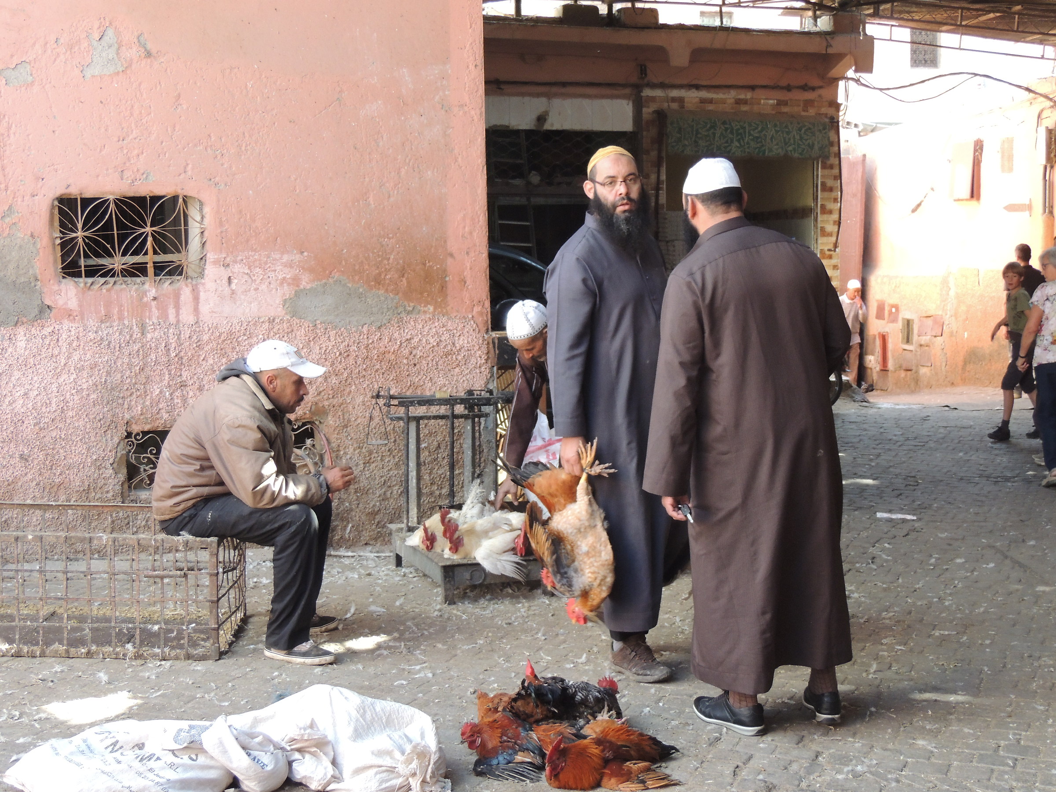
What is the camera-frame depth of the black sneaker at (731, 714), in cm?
464.1
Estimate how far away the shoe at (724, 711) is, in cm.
464.1
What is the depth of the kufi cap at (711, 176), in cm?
478.1
